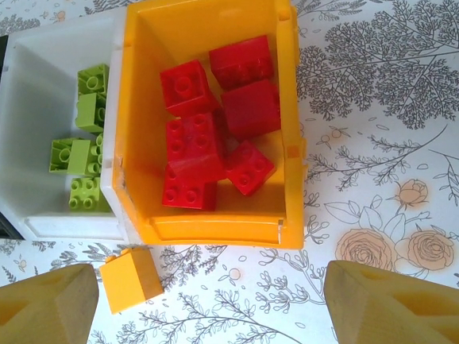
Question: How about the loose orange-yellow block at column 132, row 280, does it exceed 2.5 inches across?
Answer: no

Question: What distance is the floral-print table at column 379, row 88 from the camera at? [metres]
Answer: 0.240 metres

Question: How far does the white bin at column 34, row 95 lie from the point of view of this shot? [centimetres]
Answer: 28.1 centimetres

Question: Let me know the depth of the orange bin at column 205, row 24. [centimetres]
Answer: 23.7 centimetres

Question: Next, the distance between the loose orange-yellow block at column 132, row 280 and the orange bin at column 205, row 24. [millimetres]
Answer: 205 millimetres

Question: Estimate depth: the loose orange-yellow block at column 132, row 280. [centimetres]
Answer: 23.9 centimetres

